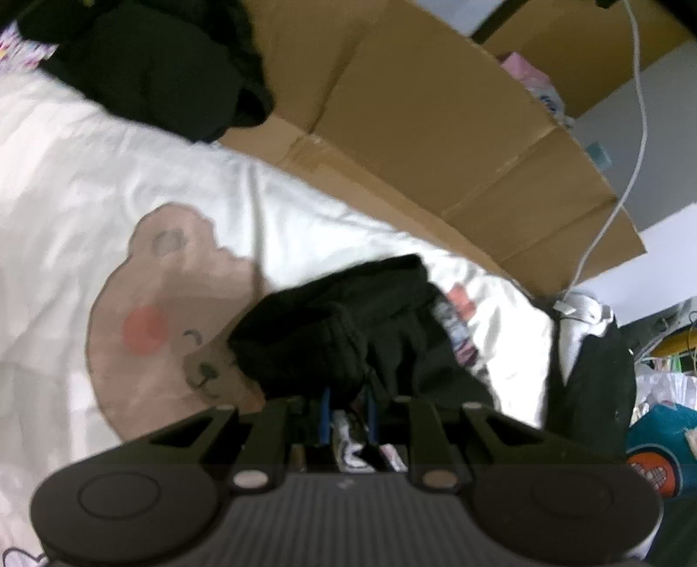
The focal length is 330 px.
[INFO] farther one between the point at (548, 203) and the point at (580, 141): the point at (580, 141)
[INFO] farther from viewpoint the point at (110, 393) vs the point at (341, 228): the point at (341, 228)
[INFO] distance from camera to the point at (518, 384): 36.0cm
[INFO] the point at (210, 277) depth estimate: 23.6cm
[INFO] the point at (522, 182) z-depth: 31.7cm
